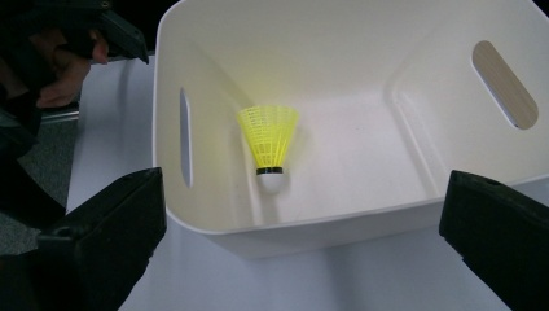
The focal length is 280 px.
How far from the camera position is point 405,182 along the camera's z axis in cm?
29.1

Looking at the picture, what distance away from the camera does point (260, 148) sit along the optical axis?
10.91 inches

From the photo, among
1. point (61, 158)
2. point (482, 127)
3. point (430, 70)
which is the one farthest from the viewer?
point (61, 158)

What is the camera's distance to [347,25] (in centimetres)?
26.0

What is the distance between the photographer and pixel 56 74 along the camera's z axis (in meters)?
0.267

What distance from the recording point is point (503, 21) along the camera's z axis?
21.7 centimetres

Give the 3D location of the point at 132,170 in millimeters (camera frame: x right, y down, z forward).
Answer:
(-157, 17, 311)

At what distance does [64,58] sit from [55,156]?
1.041 m

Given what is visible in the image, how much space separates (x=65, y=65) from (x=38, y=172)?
1.053 metres

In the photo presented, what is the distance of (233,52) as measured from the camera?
10.30 inches

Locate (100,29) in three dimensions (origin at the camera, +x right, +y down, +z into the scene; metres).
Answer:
(-0.141, -0.103, 0.227)

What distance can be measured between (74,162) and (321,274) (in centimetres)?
29.4

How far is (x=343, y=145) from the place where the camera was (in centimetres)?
31.3

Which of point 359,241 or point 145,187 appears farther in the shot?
point 359,241

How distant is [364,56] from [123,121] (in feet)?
0.945

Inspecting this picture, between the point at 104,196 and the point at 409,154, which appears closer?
the point at 104,196

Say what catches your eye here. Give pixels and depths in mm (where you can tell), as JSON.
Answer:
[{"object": "shuttlecock", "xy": [269, 143], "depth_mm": 276}, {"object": "bin", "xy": [311, 233]}]

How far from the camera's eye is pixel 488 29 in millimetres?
228
